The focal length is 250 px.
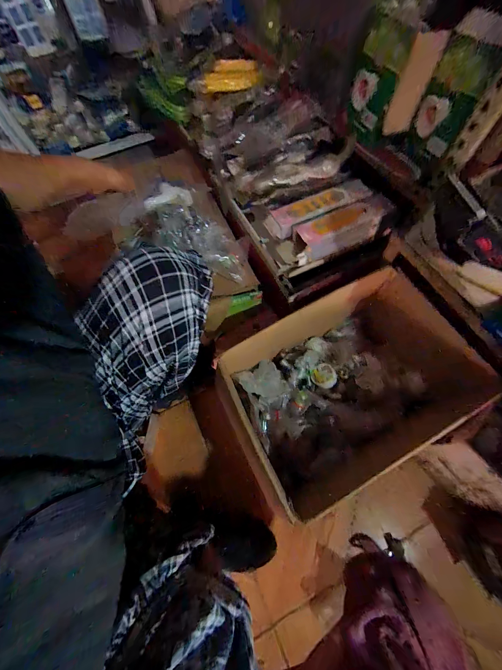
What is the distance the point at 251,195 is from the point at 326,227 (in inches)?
7.85

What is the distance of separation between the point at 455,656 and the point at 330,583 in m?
0.345

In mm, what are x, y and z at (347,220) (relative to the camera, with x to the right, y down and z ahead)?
(198, -234, 509)

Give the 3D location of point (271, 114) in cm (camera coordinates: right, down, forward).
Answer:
(4.7, -49.5, 56.0)

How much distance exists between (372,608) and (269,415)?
0.331m

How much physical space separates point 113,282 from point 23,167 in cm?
24.1

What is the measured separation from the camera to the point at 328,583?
518 mm

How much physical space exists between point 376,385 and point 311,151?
1.815 feet

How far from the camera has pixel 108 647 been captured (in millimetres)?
193

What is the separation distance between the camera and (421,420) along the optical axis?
1.732 ft

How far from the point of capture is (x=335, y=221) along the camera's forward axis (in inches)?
20.15

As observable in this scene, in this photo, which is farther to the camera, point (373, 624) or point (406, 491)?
point (406, 491)

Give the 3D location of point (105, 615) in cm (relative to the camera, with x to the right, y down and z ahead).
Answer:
(-11.8, 22.8, 20.2)

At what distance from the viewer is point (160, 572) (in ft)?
0.767

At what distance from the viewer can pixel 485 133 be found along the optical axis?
38.3 cm

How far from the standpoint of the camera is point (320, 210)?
1.725 ft

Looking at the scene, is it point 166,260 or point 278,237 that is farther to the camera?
point 278,237

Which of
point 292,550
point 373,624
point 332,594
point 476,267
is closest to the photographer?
point 373,624

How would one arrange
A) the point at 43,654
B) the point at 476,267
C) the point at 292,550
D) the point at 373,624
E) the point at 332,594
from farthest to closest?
the point at 292,550 > the point at 332,594 > the point at 476,267 > the point at 373,624 > the point at 43,654

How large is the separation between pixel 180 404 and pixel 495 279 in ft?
2.286

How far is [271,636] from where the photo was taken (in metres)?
0.486

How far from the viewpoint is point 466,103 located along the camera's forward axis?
1.274ft
